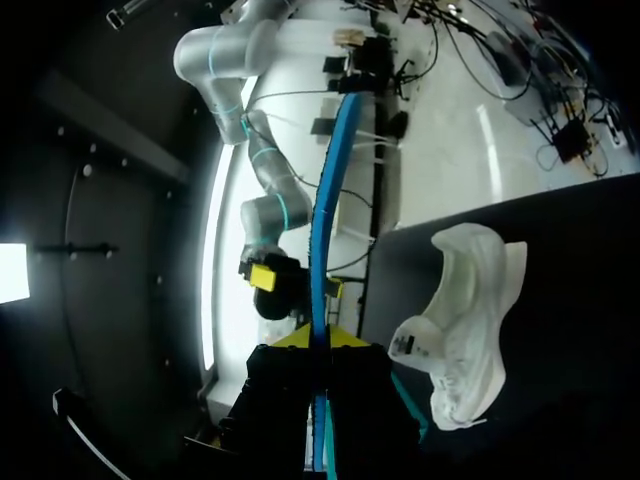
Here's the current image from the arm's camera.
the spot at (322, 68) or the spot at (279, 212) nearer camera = The spot at (279, 212).
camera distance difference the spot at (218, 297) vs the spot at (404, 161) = 0.77 meters.
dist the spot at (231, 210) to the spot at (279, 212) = 2.98 meters.
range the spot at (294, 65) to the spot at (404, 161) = 3.14 meters.
